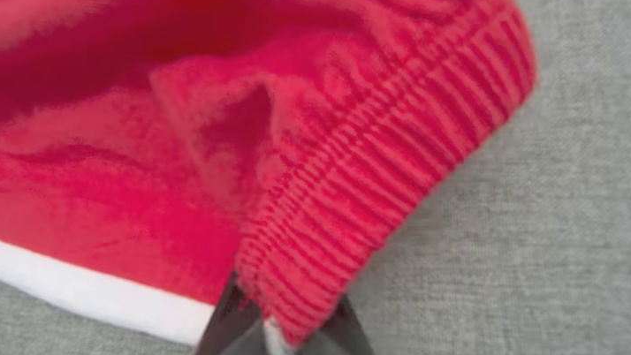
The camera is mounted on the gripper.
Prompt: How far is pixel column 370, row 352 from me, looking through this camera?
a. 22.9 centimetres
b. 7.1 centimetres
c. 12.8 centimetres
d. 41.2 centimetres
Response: b

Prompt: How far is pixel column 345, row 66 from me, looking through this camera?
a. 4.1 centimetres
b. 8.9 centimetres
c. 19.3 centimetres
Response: b

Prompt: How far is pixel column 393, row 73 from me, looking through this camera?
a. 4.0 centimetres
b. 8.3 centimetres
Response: b

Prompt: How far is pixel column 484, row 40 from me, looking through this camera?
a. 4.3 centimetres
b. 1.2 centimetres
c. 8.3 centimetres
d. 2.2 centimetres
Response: c

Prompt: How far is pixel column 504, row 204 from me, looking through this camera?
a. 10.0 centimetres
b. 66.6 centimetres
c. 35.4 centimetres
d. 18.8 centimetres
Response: a

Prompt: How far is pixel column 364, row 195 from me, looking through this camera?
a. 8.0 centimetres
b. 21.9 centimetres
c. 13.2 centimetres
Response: a

